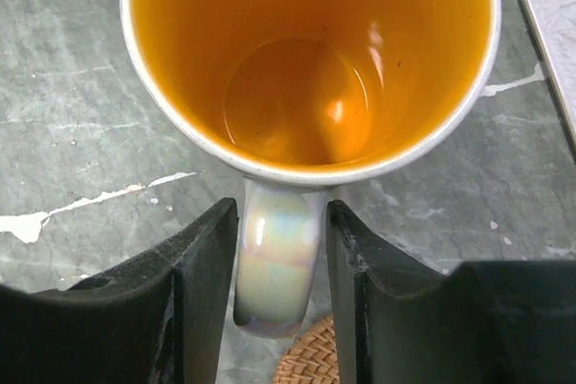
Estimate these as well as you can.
How far is the fingertip position from the orange-lined patterned mug? Answer in m.
=> 0.079
